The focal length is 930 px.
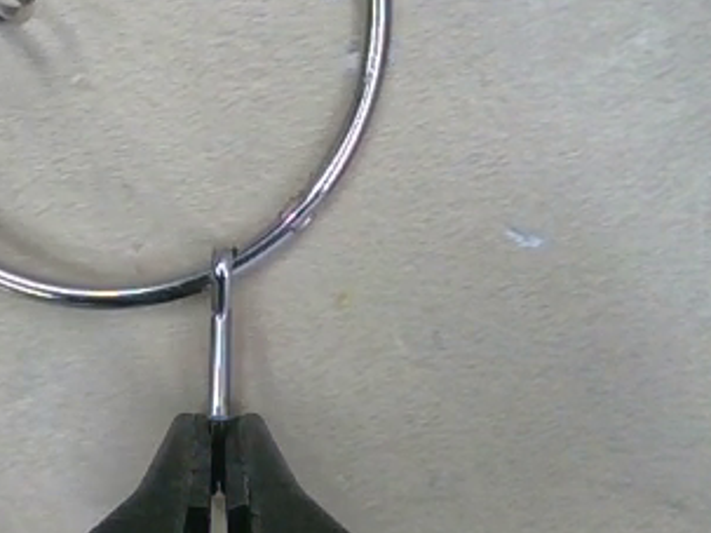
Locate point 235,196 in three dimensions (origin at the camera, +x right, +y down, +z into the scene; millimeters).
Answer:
(-19, -11, 144)

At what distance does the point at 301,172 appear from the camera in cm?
14.5

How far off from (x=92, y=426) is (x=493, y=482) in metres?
0.068

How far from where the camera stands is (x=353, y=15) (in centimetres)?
14.1

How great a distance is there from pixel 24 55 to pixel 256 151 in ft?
0.125

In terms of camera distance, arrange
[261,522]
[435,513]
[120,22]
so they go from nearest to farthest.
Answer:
[261,522]
[120,22]
[435,513]

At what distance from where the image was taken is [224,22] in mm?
139

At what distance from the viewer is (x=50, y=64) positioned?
137 mm

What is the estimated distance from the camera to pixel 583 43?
0.146 m

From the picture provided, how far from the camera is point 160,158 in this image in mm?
142

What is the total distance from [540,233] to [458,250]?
0.013 meters

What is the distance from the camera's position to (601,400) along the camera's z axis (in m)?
0.157

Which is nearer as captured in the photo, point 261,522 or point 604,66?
point 261,522

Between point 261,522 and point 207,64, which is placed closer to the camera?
point 261,522

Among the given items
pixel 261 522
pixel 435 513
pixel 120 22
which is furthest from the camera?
pixel 435 513

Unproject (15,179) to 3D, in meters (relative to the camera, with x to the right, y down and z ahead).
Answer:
(-0.053, -0.014, 0.140)

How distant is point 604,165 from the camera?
5.89 inches

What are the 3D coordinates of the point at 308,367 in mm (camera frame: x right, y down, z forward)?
(-8, 17, 151)

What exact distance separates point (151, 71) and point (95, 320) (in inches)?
1.58

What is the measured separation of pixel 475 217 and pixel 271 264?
1.29 inches

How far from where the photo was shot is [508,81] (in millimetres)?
146
